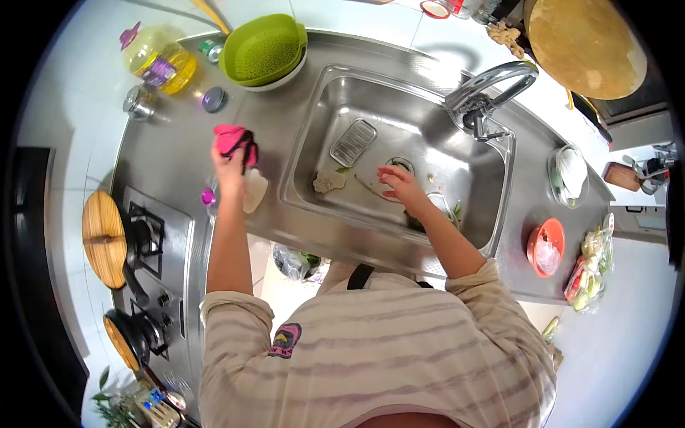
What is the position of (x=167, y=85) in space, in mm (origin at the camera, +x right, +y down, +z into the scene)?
(-612, -441, 454)

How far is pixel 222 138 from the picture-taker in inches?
15.37

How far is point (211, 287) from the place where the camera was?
32.4 cm

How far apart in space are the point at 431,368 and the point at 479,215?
0.610m

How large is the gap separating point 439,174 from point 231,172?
2.156 feet

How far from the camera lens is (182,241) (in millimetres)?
517

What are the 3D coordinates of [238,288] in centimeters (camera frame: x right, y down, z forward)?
(-19.2, 13.0, 33.8)

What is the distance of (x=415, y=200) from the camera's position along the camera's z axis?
412 mm

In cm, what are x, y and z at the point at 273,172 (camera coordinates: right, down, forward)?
(-22.2, -12.8, 62.7)

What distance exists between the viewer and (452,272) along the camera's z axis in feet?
1.225

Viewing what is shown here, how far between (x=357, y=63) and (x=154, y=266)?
0.933 metres

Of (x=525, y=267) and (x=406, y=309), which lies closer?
(x=406, y=309)

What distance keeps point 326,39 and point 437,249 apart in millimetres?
682

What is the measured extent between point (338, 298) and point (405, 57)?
638 millimetres

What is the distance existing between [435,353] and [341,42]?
0.765m

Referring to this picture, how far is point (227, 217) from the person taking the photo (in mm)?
361

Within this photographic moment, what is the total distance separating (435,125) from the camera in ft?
2.097

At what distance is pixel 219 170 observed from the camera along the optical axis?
383 millimetres

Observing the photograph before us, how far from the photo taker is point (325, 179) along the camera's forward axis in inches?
28.33
